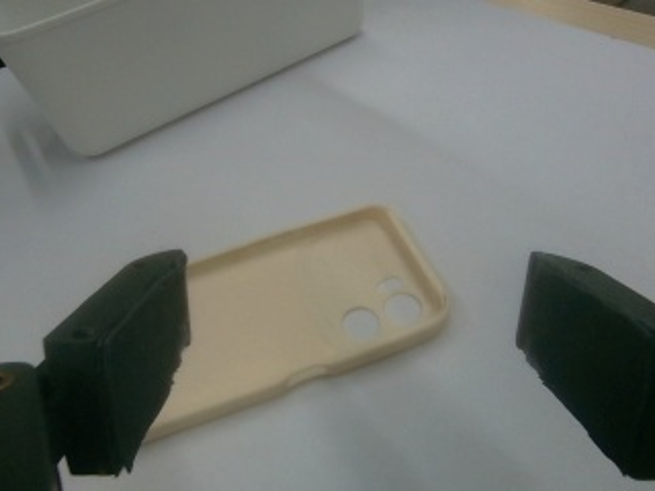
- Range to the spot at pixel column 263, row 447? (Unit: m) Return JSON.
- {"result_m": 0.17}
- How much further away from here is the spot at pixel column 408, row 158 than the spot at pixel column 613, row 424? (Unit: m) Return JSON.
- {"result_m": 0.20}
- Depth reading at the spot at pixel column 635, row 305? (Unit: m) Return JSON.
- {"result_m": 0.07}
